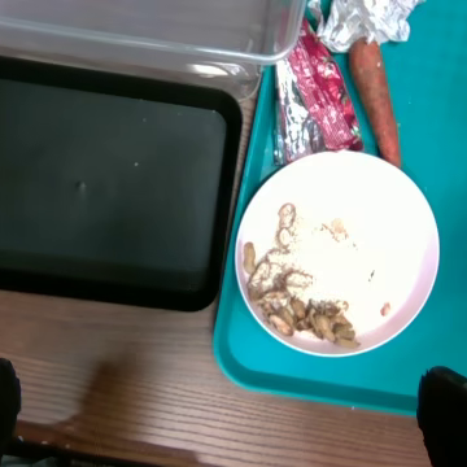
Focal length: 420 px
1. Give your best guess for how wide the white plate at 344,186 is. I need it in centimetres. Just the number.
18.6
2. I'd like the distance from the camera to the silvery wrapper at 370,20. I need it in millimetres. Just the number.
349
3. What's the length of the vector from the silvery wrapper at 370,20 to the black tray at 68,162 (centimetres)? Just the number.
28.6
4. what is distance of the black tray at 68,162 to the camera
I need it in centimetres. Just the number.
37.5
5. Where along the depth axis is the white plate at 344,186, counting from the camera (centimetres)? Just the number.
38.3
